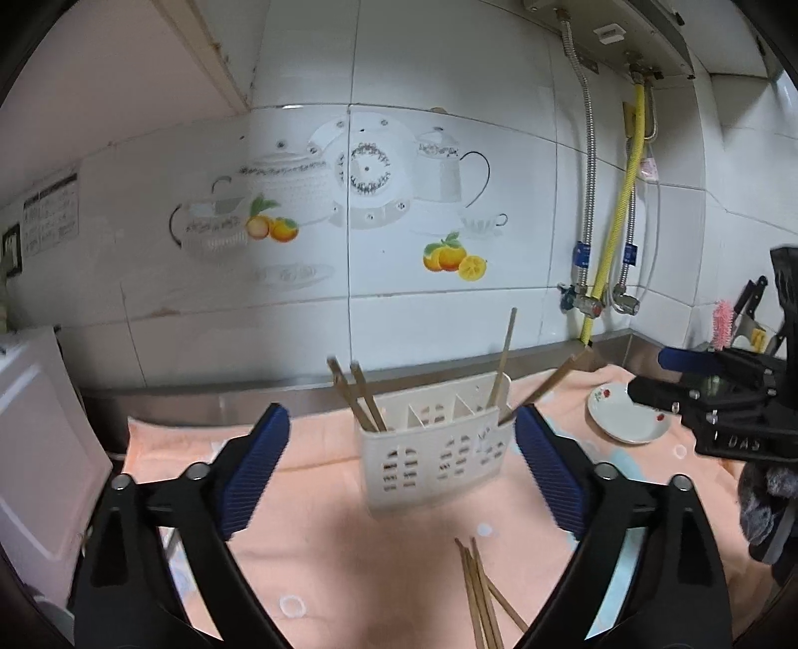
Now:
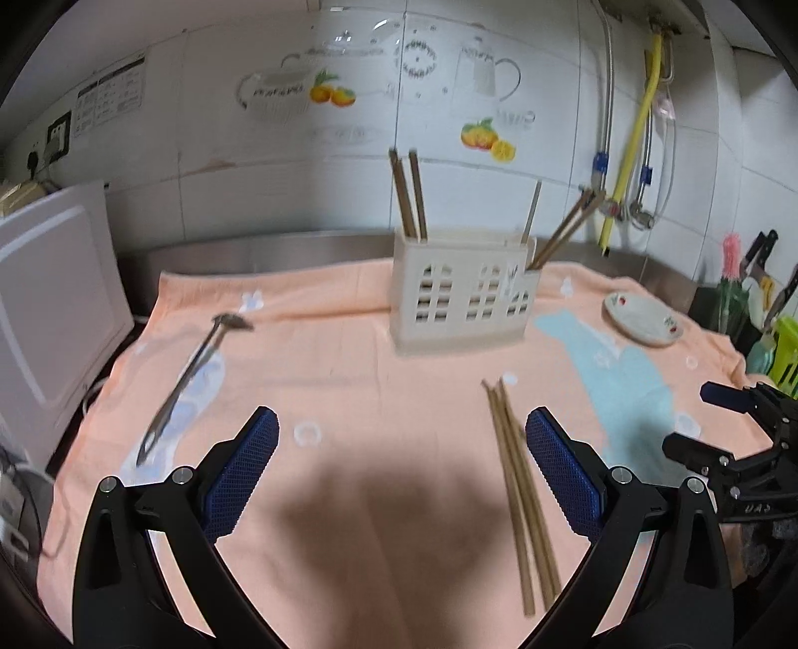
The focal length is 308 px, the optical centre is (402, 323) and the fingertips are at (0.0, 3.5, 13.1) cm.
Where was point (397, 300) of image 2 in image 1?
[364, 464]
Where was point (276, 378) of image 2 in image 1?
[256, 547]
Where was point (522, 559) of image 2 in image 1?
out of view
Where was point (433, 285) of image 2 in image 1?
[397, 464]
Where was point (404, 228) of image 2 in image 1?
[360, 423]
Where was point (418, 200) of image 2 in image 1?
[369, 403]
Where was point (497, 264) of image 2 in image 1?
[466, 434]
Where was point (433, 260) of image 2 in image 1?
[395, 446]
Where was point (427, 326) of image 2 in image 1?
[396, 493]
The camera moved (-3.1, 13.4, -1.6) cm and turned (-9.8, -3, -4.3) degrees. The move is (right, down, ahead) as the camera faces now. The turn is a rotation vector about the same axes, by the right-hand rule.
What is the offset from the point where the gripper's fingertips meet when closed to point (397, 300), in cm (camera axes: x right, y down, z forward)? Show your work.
Same point in image 1: (364, 464)
Lens distortion: too large to triangulate
Depth by eye: about 35.4 cm
Right of the camera = (x - centre x) * depth / focal length = (397 - 402) * 35.4 / 308 = -0.6 cm
Down from the camera = (y - centre y) * depth / focal length = (300 - 323) * 35.4 / 308 = -2.6 cm
Offset = (right, down, depth) - fingertips = (-0.6, -2.6, 35.4) - (0.0, 3.5, 13.1) = (-0.6, -6.1, 22.3) cm
Between the fingers? no
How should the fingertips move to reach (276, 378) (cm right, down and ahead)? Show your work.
Same point in image 1: (256, 547)
Lens distortion: too large to triangulate
Depth by eye: about 30.9 cm
Right of the camera: about -13.6 cm
Down from the camera: about 6.0 cm
Offset = (right, down, depth) - fingertips = (-13.6, 6.0, 30.9) - (0.0, 3.5, 13.1) = (-13.6, 2.5, 17.8) cm
Between the fingers? no
